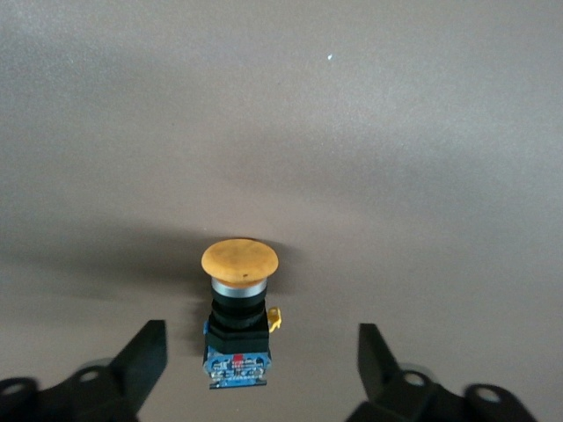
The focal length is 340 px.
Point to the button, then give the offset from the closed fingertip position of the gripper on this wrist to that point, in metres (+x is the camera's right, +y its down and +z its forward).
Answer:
(239, 322), offset (-0.013, -0.007, 0.011)

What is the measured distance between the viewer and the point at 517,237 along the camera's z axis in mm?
220

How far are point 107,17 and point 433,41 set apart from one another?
6.14 inches

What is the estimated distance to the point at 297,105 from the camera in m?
0.173

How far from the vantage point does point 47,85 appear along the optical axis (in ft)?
0.505

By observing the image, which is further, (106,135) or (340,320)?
(340,320)

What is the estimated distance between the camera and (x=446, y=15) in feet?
0.557

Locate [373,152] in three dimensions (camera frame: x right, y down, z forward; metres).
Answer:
(0.049, -0.034, 0.187)

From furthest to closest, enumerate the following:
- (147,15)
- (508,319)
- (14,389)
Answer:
(508,319) > (147,15) > (14,389)

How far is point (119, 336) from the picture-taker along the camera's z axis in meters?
0.199

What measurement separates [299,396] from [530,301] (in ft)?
0.578

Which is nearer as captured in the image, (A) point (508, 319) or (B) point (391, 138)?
(B) point (391, 138)

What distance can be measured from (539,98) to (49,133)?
25.9cm

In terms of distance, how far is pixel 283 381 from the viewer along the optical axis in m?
0.228

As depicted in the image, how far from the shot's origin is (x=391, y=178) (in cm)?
19.3

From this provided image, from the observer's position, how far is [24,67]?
0.493 feet

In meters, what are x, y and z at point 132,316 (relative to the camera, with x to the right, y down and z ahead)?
(-0.088, 0.059, 0.196)

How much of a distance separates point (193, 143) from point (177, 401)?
16.6cm
